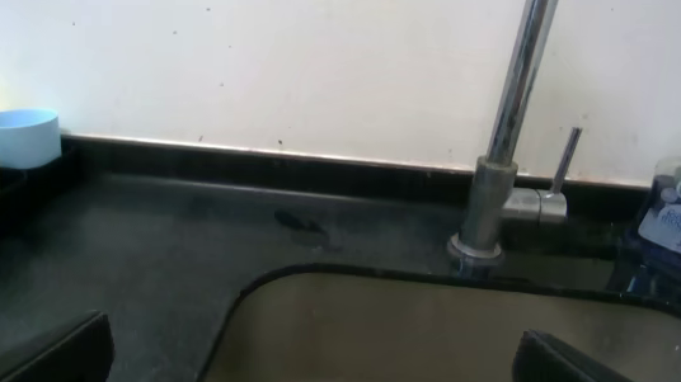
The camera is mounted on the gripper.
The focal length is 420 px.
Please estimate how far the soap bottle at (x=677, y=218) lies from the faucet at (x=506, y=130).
20.4 cm
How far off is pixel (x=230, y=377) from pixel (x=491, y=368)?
24.0 cm
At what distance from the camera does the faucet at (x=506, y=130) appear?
37.7 cm
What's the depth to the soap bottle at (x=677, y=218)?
42.3 cm
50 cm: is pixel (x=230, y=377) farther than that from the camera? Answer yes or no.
No
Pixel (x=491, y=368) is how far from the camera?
39.3 cm
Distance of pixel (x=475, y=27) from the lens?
44.7 cm
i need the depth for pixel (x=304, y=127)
50.0 cm
